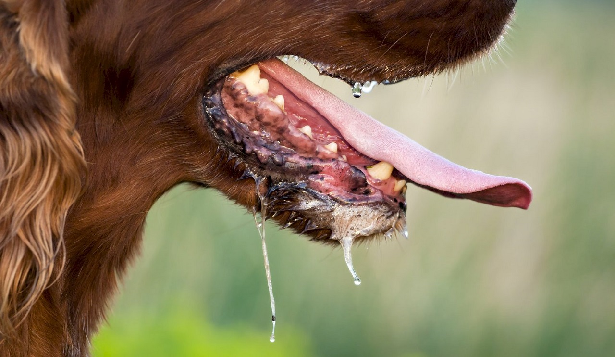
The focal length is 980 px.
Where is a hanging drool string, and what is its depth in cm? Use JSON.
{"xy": [264, 251], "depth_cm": 43.4}
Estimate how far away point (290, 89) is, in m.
0.450
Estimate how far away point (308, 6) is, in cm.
41.1
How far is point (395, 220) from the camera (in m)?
0.431
